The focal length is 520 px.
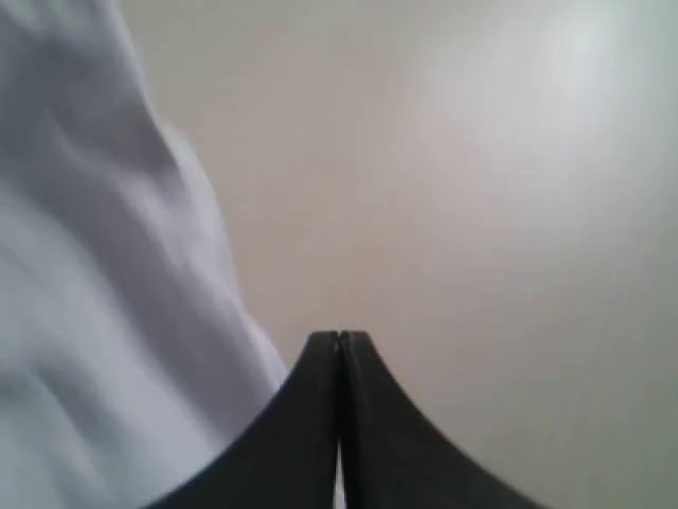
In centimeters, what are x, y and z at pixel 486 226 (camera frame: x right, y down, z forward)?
(6.7, -0.2, 23.4)

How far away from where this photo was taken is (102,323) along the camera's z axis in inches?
7.53

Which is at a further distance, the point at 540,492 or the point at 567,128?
the point at 567,128

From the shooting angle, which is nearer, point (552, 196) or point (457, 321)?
point (457, 321)

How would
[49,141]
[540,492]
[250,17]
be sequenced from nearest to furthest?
[540,492] < [49,141] < [250,17]

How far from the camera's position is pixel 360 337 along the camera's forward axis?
11.2cm

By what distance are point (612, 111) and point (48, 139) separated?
276 mm

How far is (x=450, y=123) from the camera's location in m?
0.261

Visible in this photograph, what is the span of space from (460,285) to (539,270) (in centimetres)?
3.8

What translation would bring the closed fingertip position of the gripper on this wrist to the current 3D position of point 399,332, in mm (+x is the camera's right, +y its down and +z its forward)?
(23, 8, 84)

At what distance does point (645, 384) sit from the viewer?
20.9cm

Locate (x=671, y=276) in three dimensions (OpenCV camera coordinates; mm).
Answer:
(149, 21, 236)

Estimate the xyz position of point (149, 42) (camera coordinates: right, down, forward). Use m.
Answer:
(-0.088, -0.088, 0.247)

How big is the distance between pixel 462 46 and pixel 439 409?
0.196 m

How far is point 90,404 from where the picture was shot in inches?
6.99

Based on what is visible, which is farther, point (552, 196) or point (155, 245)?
point (552, 196)

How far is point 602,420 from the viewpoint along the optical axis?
7.84 inches

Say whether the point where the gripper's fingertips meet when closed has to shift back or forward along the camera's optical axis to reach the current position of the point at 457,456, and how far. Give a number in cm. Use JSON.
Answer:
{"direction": "back", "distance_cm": 4.9}

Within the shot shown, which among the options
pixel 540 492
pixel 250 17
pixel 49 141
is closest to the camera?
pixel 540 492

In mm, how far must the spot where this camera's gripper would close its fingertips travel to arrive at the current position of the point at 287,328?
79

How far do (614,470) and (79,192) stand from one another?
0.753 feet

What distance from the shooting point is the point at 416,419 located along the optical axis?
81 mm

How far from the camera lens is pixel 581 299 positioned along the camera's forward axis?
0.732 feet

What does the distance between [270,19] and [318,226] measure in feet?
0.384

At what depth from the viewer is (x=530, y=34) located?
0.984ft

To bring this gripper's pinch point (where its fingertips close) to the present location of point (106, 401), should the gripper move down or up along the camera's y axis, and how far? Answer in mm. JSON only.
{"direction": "down", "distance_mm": 26}

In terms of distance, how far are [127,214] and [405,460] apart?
17.0cm
